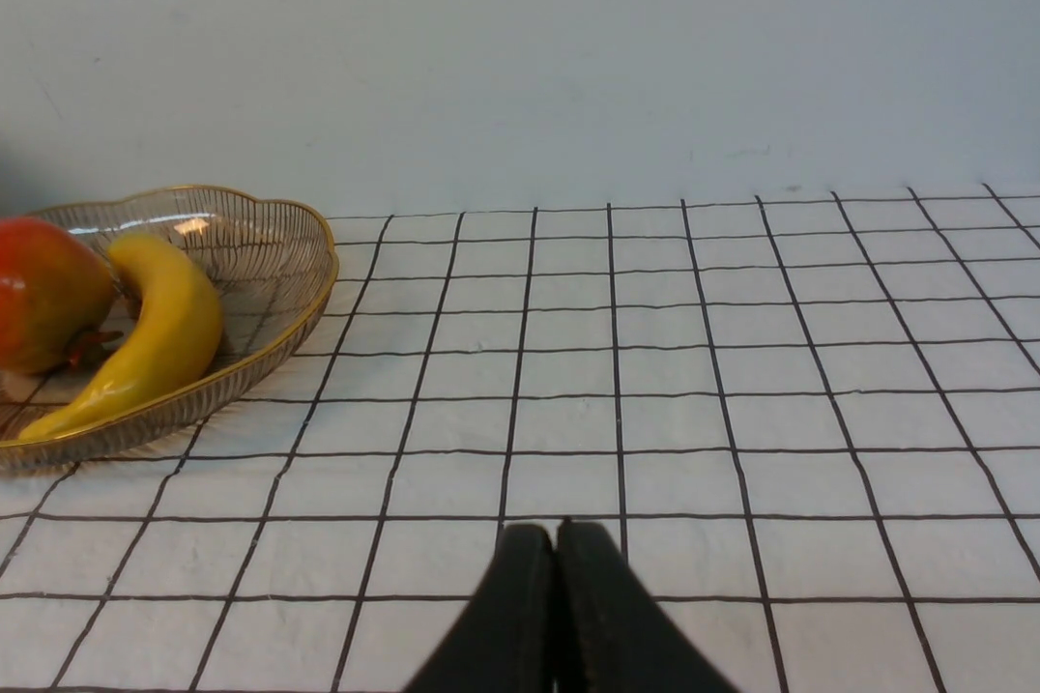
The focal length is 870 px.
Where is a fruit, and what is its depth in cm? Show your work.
Pixel: (23, 288)
Edge pixels: (20, 218), (27, 373)
Apparent size = sqrt((27 - 20)^2 + (373 - 218)^2) = 155 px
True size: about 7.5 cm
Distance = focal length * true size / apparent size = 870 * 7.5 / 155 = 42.1 cm
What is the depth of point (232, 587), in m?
0.333
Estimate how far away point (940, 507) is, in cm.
34.5
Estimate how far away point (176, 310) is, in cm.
42.0
